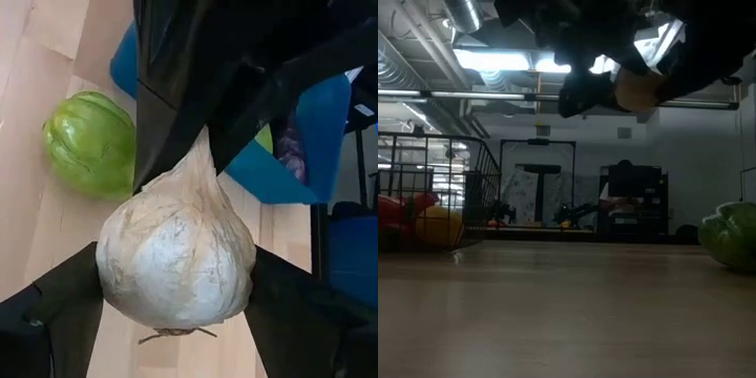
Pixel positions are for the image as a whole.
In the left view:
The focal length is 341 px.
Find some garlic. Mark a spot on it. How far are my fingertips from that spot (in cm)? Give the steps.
Where the fingertips would meet: pixel (173, 252), depth: about 11.0 cm
Garlic: pixel (175, 252), depth: about 7.6 cm
Ahead = object depth - fingertip depth = 7.6 - 11.0 = -3.4 cm
Right of the fingertips: about -0.2 cm
Down from the fingertips: about -0.6 cm
Distance = sqrt(ahead^2 + right^2 + down^2) = sqrt((-3.4)^2 + (-0.2)^2 + (-0.6)^2) = 3.5 cm
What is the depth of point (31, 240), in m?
0.25
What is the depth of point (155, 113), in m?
0.10
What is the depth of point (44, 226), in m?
0.25
